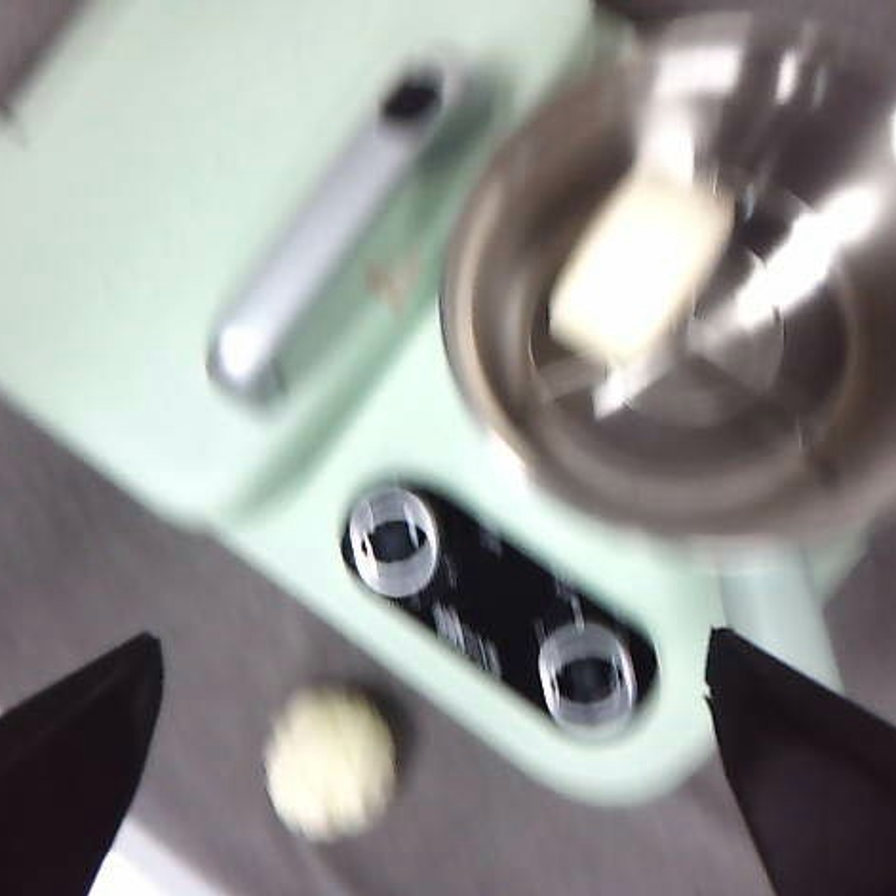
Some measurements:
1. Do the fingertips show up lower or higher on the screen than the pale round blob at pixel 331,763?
The fingertips are higher in the photo.
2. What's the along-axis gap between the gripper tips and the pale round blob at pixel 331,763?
18.0 cm along the approach axis.
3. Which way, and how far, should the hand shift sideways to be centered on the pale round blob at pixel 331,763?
4.2 cm to the left, approximately.
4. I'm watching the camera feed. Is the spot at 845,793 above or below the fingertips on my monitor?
The spot at 845,793 appears below the fingertips in the camera image.
